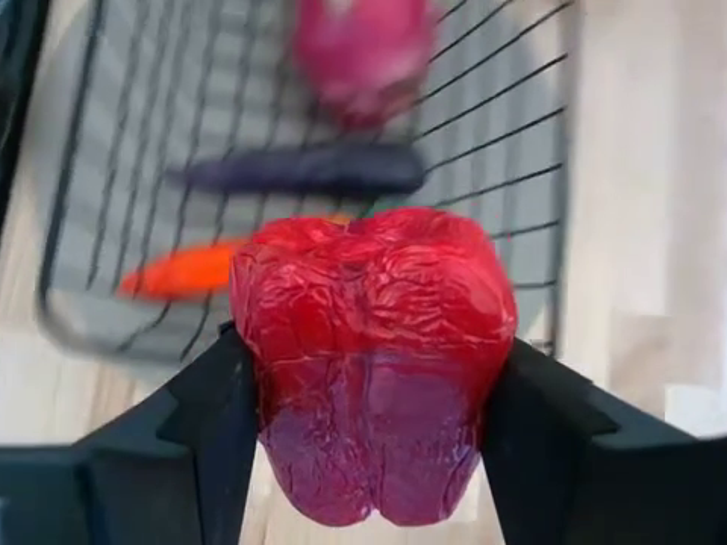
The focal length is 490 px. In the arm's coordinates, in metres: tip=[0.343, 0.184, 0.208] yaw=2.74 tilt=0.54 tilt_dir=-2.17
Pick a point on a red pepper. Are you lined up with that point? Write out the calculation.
Red pepper: pixel (373, 308)
Spot straight below the gripper: (345, 356)
Offset right in the image ≈ -0.001 m
Offset up in the image ≈ 0.008 m
Image right, in the arm's axes = (cos(yaw), sin(yaw)) = (cos(2.74), sin(2.74)) = (-0.920, 0.391)
Image up, in the arm's axes = (-sin(yaw), cos(yaw)) = (-0.391, -0.920)
Move = offset right * image right + offset up * image up = -0.001 * (-0.920, 0.391) + 0.008 * (-0.391, -0.920) = (-0.002, -0.008) m
Target = tip + move = (0.343, 0.184) + (-0.002, -0.008) = (0.341, 0.176) m
Length of the move = sqrt((-0.002)^2 + (-0.008)^2) = 0.008 m
Lined up (within 0.02 m)? 0.008 < 0.02, so yes
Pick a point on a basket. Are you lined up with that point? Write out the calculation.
Basket: pixel (191, 93)
Spot straight below the gripper: (345, 356)
Offset right in the image ≈ -0.060 m
Offset up in the image ≈ 0.177 m
Image right, in the arm's axes = (cos(yaw), sin(yaw)) = (cos(2.74), sin(2.74)) = (-0.920, 0.391)
Image up, in the arm's axes = (-sin(yaw), cos(yaw)) = (-0.391, -0.920)
Move = offset right * image right + offset up * image up = -0.060 * (-0.920, 0.391) + 0.177 * (-0.391, -0.920) = (-0.014, -0.186) m
Target = tip + move = (0.343, 0.184) + (-0.014, -0.186) = (0.329, -0.002) m
Length of the move = sqrt((-0.014)^2 + (-0.186)^2) = 0.187 m
Lined up (within 0.02 m)? 0.187 >= 0.02, so no
